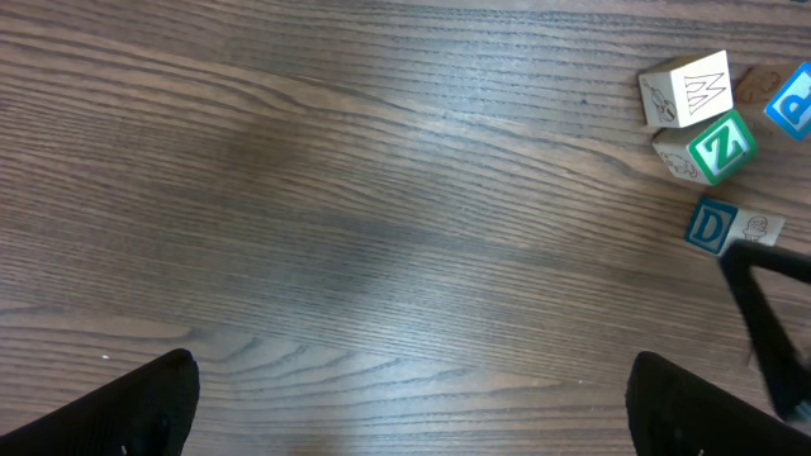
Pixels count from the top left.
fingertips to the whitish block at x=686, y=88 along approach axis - 15 cm.
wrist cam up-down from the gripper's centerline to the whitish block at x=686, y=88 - Up: 5 cm.
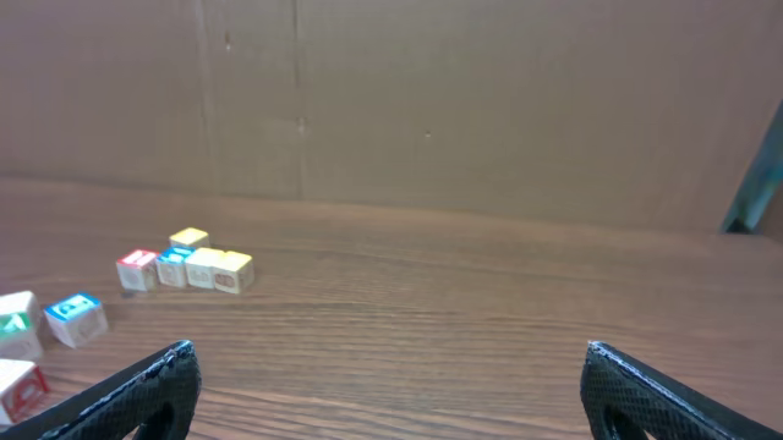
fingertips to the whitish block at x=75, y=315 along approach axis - 19 cm.
